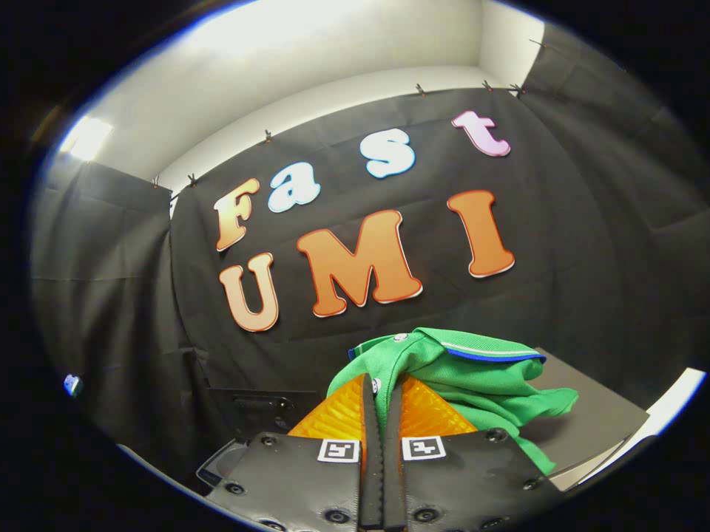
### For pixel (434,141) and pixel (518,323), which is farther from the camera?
pixel (434,141)

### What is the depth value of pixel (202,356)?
roughly 86.5 cm

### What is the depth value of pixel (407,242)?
roughly 75.4 cm

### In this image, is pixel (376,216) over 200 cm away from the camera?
no

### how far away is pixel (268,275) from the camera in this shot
roughly 87.4 cm

